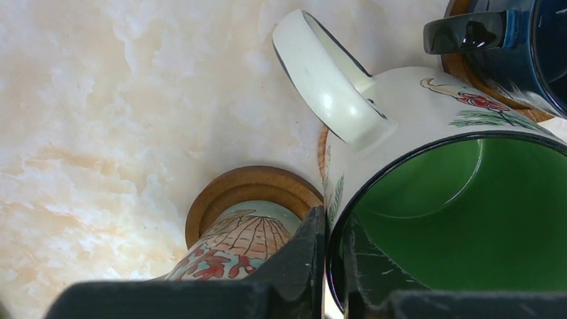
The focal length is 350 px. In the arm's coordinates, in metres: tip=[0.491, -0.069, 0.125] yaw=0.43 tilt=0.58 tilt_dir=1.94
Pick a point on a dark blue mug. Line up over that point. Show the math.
Dark blue mug: pixel (564, 40)
Going straight down, the gripper lands at: (333, 220)
Error right in the picture ≈ 0.143 m
Error up in the picture ≈ 0.079 m
Picture right, in the arm's axes = (cos(yaw), sin(yaw)) = (cos(0.43), sin(0.43)) = (0.909, 0.417)
Picture up, in the arm's axes = (-sin(yaw), cos(yaw)) = (-0.417, 0.909)
Move = error right · picture right + error up · picture up = 0.143 · (0.909, 0.417) + 0.079 · (-0.417, 0.909) = (0.097, 0.131) m
Goal = tip + move = (0.491, -0.069) + (0.097, 0.131) = (0.588, 0.062) m
Distance to move = √(0.097² + 0.131²) = 0.163 m
Lined up before the move (within 0.02 m)? 0.163 ≥ 0.02, so no
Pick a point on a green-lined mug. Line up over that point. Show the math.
Green-lined mug: pixel (473, 197)
Going straight down, the gripper lands at: (333, 220)
Error right in the picture ≈ 0.084 m
Error up in the picture ≈ -0.010 m, after correcting for the viewing angle (in raw pixels, the point is above the landing spot)
Picture right, in the arm's axes = (cos(yaw), sin(yaw)) = (cos(0.43), sin(0.43)) = (0.909, 0.417)
Picture up, in the arm's axes = (-sin(yaw), cos(yaw)) = (-0.417, 0.909)
Move = error right · picture right + error up · picture up = 0.084 · (0.909, 0.417) + (-0.010) · (-0.417, 0.909) = (0.081, 0.026) m
Goal = tip + move = (0.491, -0.069) + (0.081, 0.026) = (0.572, -0.043) m
Distance to move = √(0.081² + 0.026²) = 0.085 m
Lined up before the move (within 0.02 m)? 0.085 ≥ 0.02, so no
